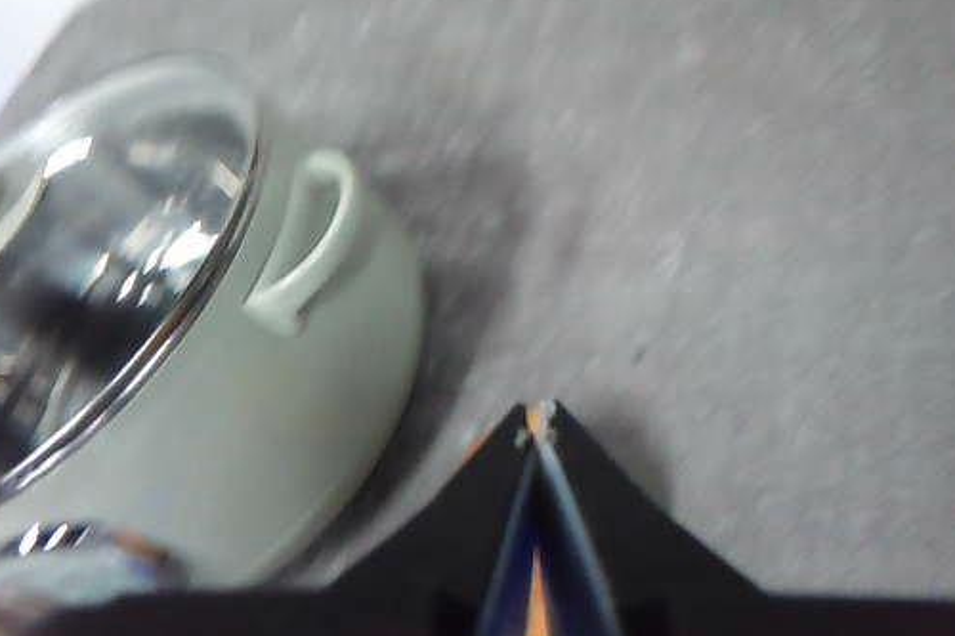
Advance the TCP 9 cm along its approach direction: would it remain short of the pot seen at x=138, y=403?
yes

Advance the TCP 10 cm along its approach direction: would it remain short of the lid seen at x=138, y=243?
yes

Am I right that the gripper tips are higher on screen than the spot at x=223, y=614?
Yes.

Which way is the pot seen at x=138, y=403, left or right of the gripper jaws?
To reach the pot seen at x=138, y=403, the hand has to go left.

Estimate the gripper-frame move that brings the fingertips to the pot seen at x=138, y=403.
Using the gripper's own axes, the move from the fingertips to the pot seen at x=138, y=403 is 13.5 cm left, 8.0 cm down and 14.1 cm forward.

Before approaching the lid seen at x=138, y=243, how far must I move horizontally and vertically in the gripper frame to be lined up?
The sideways and vertical offset from the gripper's axis to the lid seen at x=138, y=243 is 20.5 cm left and 8.1 cm down.

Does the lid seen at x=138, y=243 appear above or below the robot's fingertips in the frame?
In the frame, the lid seen at x=138, y=243 is above the robot's fingertips.

